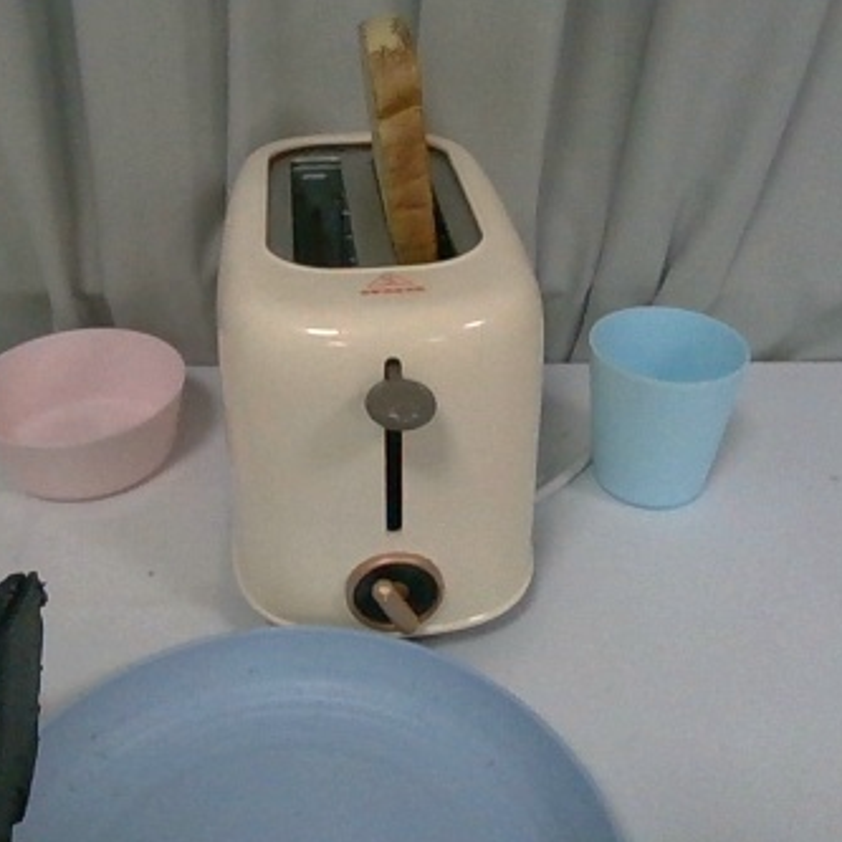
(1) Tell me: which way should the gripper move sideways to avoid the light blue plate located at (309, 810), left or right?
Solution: right
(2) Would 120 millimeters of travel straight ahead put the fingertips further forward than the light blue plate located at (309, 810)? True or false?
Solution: false
